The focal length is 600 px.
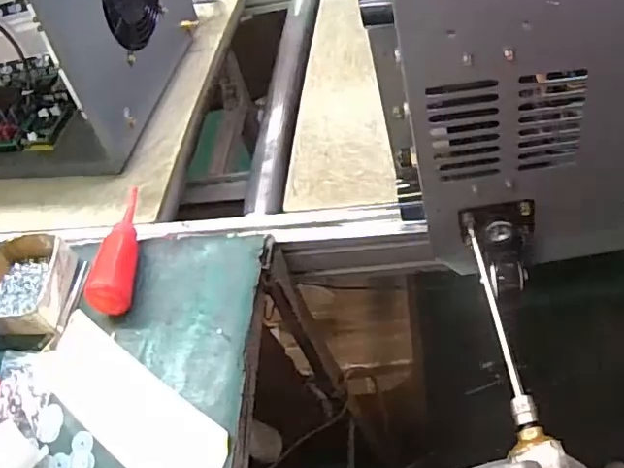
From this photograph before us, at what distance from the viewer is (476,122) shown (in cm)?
44.3

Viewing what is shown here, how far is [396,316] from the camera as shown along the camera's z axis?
1.054 m

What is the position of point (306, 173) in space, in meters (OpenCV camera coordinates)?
(-0.006, -0.071, 0.701)

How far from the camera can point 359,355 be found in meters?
1.059

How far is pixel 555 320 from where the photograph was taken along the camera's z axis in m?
1.249

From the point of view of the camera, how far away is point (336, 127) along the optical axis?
0.750 m

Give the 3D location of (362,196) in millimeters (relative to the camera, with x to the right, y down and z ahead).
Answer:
(57, -42, 672)

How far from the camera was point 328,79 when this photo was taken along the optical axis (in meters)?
0.812

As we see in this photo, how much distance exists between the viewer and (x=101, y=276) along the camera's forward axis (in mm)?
596

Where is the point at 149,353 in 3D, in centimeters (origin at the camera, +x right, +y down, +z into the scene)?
(-16.4, 12.0, 57.1)

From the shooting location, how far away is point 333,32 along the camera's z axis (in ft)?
2.857

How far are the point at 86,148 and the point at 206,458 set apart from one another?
19.83 inches

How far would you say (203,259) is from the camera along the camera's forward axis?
627 millimetres

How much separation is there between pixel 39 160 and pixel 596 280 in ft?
3.724
